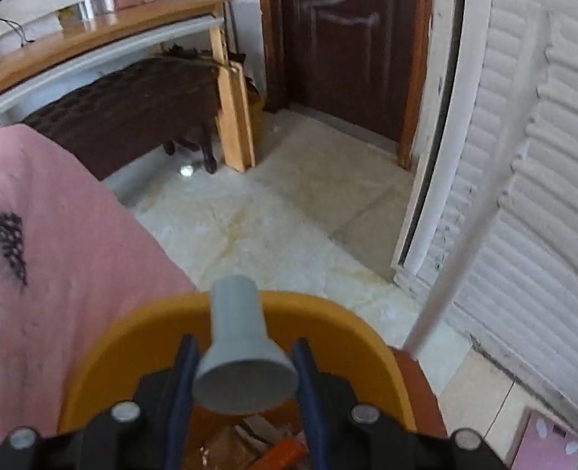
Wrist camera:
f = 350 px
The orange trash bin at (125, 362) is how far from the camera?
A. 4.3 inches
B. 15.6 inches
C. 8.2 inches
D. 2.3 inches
C

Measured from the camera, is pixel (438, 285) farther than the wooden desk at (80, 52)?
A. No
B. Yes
A

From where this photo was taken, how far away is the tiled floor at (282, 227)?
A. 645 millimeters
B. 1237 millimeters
B

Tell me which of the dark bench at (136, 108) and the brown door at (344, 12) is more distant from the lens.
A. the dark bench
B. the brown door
B

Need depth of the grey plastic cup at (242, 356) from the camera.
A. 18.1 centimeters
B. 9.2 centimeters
B

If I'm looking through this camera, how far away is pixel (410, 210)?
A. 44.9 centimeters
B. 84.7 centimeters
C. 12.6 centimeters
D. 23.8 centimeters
B

